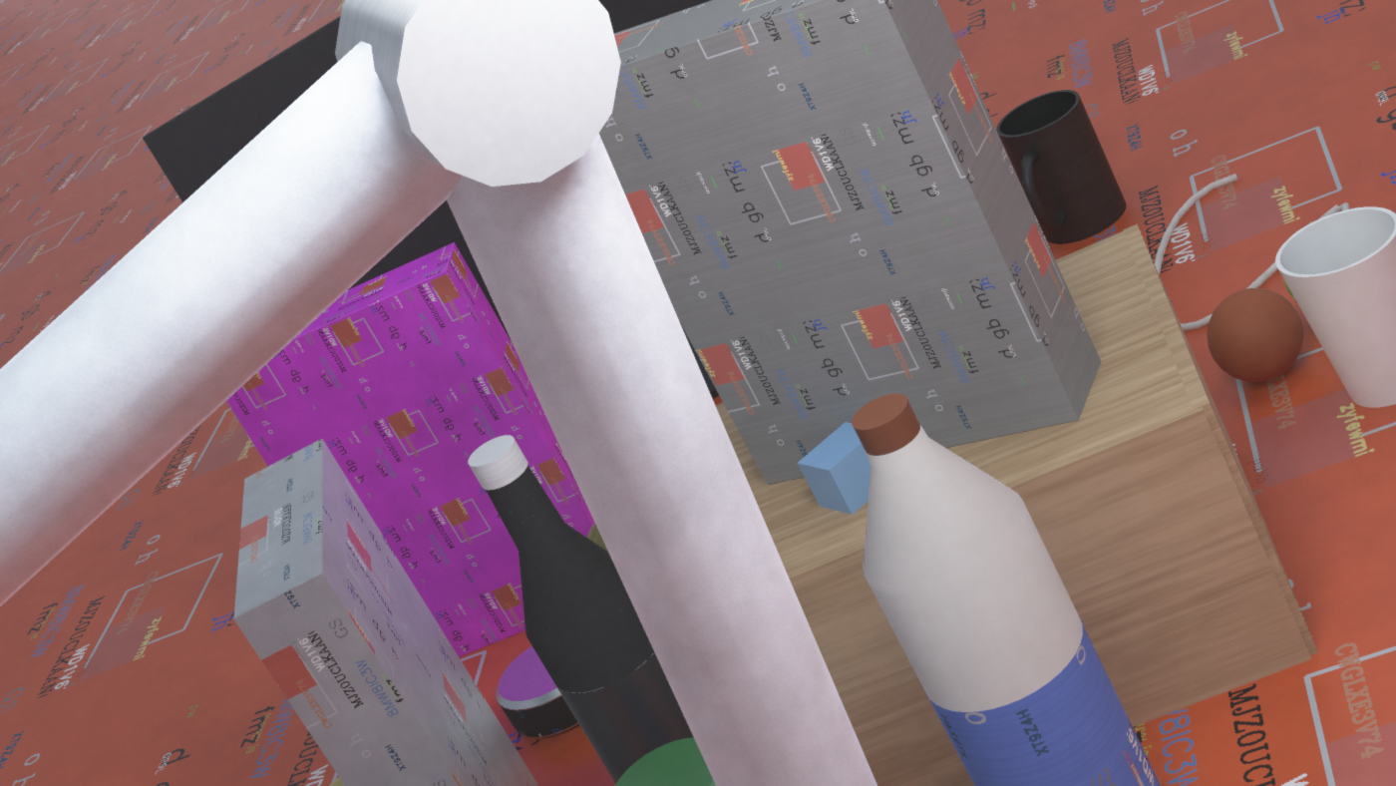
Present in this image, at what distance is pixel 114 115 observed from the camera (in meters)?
4.233

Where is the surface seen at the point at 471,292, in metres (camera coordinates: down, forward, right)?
(-0.073, 1.727, -0.166)

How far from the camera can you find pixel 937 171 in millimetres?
1273

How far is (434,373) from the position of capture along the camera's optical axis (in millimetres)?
1727

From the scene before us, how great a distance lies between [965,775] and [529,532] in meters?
0.296

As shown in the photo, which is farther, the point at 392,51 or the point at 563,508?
the point at 563,508

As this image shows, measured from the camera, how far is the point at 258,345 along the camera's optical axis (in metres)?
0.870

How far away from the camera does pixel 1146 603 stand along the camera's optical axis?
1.338 metres

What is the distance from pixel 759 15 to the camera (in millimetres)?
1265

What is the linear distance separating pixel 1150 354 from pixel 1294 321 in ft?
0.937

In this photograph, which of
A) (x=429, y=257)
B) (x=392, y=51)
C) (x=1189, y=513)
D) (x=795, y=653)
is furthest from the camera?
(x=429, y=257)

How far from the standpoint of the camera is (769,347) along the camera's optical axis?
4.532 feet

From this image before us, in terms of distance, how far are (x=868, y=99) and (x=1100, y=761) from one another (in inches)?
14.53

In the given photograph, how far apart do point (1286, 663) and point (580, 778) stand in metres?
0.500

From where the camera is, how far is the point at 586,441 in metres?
0.922

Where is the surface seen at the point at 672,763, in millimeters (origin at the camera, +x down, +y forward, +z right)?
(208, 1320, -14)

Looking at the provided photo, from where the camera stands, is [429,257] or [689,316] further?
[429,257]
